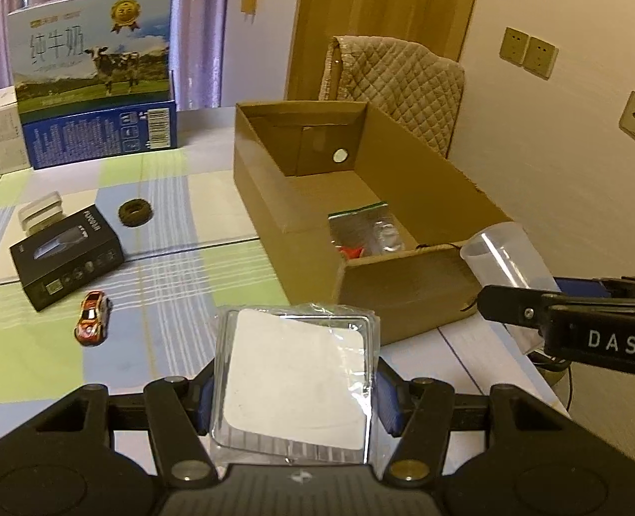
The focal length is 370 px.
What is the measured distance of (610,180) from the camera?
0.60 meters

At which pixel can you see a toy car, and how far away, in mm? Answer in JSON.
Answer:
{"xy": [92, 315], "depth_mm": 320}

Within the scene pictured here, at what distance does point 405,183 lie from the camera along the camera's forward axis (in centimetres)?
51.3

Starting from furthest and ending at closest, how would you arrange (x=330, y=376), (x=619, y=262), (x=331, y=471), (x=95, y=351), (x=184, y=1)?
(x=184, y=1), (x=619, y=262), (x=95, y=351), (x=330, y=376), (x=331, y=471)

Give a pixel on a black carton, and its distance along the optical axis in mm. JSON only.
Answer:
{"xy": [67, 256], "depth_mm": 337}

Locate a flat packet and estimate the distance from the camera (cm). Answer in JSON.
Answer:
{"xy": [296, 381], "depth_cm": 12.7}

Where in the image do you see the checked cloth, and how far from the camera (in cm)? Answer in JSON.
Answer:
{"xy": [161, 266], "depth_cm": 41.0}

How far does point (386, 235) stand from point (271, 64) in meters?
0.71

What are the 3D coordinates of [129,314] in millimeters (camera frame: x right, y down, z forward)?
(-196, 58, 351)

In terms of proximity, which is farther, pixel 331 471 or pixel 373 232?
pixel 373 232

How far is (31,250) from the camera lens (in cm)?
33.0

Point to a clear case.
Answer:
(40,210)

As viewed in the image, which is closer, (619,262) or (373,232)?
(373,232)

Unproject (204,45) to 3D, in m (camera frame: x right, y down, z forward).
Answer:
(-0.457, -0.888, 1.321)

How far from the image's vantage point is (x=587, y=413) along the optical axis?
2.302 feet

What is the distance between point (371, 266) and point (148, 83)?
0.49m

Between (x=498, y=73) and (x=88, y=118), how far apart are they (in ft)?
3.09

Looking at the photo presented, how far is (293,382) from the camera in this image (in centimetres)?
12.6

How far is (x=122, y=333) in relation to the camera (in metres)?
0.33

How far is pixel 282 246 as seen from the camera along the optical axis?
383 mm

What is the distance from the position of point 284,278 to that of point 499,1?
933 mm

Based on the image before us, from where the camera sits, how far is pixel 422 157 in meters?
0.47

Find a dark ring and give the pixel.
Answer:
[136,212]
